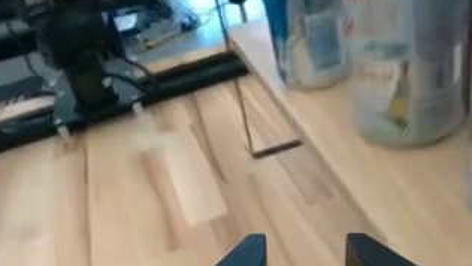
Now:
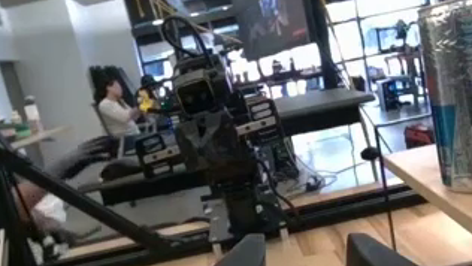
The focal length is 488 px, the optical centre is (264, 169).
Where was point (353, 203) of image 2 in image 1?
[214, 66]
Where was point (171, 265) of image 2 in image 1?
[12, 155]
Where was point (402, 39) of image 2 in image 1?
out of view
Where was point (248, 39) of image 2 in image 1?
out of view
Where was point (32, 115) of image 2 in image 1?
out of view
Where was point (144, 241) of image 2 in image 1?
out of view
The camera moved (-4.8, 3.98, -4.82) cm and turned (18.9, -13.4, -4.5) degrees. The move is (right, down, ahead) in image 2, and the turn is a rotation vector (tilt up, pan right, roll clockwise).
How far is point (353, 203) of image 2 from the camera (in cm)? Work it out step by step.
Match in image 1: (214, 66)
Lens distortion: small
Without the rotation = (214, 66) rotated by (-18.9, 13.4, 4.5) degrees = (331, 230)
Parallax in y = 230 - 203 = 27 px
Pixels from centre = 230 - 169 = 61 px
Depth = (focal length * move down - pixels from centre * move ahead) / parallax = (488 * 3.98 - 61 * (-4.82)) / 27 = (1942.24 - (-294.02)) / 27 = 2236.26 / 27 = 82.8 cm
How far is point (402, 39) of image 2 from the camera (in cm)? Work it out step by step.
Match in image 1: out of view, so can't triangulate
Depth by eye ~ 487.3 cm
